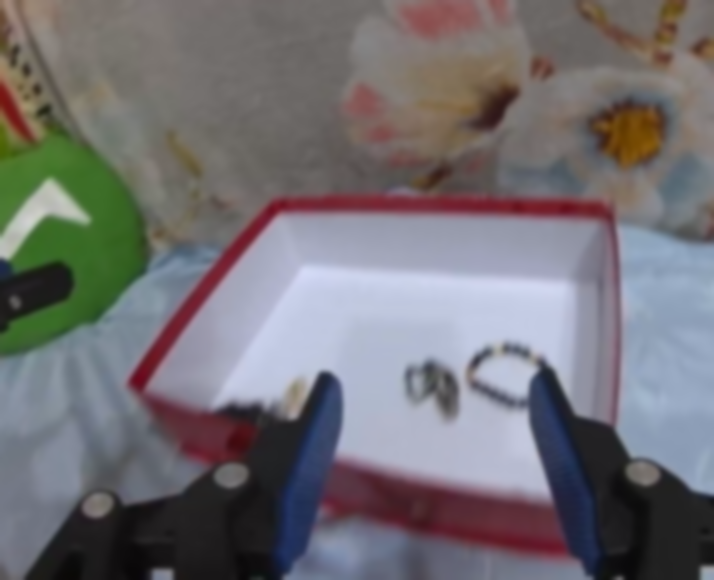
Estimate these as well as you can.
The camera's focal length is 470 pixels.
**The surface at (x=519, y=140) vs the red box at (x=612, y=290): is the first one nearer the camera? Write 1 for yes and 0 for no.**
0

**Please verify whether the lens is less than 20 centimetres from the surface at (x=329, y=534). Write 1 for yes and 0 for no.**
0

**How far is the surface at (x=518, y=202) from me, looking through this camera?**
36.0 centimetres

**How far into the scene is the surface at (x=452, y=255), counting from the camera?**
42.6 centimetres

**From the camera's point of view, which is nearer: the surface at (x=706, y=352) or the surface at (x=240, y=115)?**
The surface at (x=706, y=352)

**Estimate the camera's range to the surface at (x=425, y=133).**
40.8 centimetres

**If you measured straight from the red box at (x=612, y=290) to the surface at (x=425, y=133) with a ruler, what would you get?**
22.0 centimetres

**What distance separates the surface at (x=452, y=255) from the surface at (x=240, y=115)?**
26.0 centimetres

